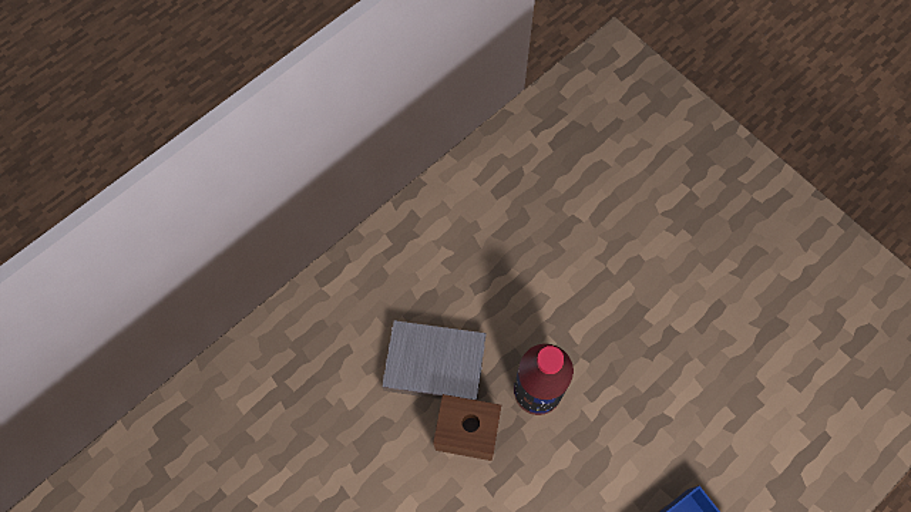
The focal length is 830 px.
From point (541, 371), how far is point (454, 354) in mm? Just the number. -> 182
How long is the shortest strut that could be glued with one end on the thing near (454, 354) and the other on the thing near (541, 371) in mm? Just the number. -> 47
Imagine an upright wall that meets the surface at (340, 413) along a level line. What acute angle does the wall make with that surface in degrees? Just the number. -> 90
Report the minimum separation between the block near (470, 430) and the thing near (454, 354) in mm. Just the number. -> 6
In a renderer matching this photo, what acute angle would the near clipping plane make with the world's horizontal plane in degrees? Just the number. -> 20
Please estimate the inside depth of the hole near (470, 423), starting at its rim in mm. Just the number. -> 29
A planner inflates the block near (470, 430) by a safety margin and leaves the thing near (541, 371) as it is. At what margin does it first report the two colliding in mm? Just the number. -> 28
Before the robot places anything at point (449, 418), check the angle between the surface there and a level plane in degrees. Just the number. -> 0
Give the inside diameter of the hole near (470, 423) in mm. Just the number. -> 23
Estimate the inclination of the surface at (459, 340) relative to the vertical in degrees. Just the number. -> 90
